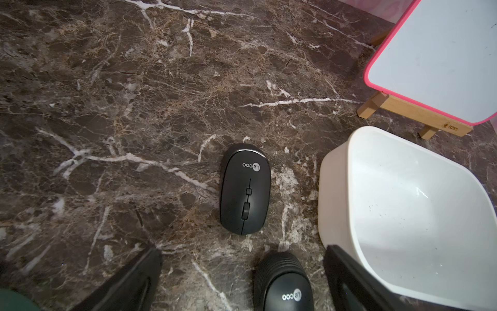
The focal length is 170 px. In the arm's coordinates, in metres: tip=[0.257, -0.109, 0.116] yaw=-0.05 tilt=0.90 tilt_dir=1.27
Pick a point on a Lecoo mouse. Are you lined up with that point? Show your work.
Lecoo mouse: at (245, 188)
Where the gripper would land if lowered vertically: (214, 242)
Error right in the image ≈ 0.025 m
Error up in the image ≈ 0.050 m
Image right, in the arm's axes = (cos(yaw), sin(yaw)) = (cos(-0.05), sin(-0.05)) = (0.999, -0.050)
Image up, in the arm's axes = (-sin(yaw), cos(yaw)) = (0.050, 0.999)
Move = error right * image right + error up * image up = 0.025 * (0.999, -0.050) + 0.050 * (0.050, 0.999) = (0.027, 0.049) m
Goal = tip + move = (0.257, -0.109) + (0.027, 0.049) = (0.284, -0.060) m
Distance to move = sqrt(0.027^2 + 0.049^2) = 0.056 m
Lined up (within 0.02 m)? 0.056 >= 0.02, so no
